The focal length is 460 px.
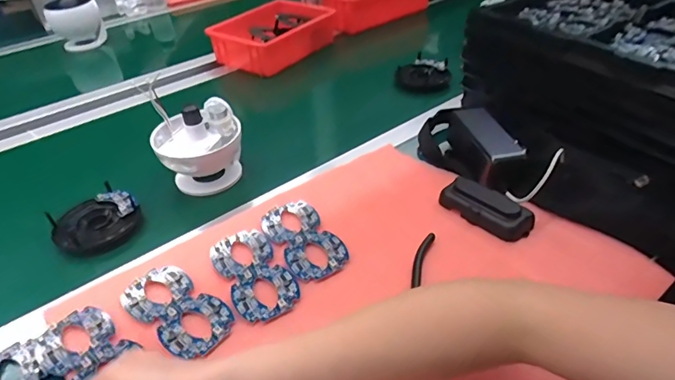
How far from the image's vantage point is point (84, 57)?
1181 mm

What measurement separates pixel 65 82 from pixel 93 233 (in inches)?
32.26

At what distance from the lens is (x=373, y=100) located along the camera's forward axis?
115.0cm

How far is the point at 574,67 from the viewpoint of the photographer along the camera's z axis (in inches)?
24.37

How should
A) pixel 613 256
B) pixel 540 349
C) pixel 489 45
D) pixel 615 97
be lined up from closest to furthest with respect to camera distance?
pixel 540 349 → pixel 613 256 → pixel 615 97 → pixel 489 45

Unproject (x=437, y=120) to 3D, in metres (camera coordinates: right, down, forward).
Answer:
(0.162, -0.112, 0.745)

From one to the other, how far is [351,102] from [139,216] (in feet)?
2.40

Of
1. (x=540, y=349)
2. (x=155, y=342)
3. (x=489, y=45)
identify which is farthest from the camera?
(x=489, y=45)

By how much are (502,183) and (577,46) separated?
0.21 metres

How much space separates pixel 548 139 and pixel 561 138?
0.070 ft

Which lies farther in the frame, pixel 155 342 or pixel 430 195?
pixel 430 195

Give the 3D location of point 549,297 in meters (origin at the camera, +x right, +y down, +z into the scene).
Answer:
(0.146, 0.074, 0.317)

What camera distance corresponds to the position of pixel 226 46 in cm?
95.6

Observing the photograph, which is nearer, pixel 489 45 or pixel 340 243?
pixel 340 243

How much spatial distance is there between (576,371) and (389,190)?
352 mm

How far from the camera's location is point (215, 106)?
0.64 m

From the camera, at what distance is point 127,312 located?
460mm

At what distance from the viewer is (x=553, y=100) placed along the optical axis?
636 mm

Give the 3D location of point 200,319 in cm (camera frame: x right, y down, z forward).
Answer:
(-13.5, 12.7, 44.9)

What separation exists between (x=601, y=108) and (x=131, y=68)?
1.32 m

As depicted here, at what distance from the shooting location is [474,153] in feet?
2.01

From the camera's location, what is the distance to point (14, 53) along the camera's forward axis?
44.57 inches

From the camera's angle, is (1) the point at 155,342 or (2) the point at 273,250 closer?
(1) the point at 155,342
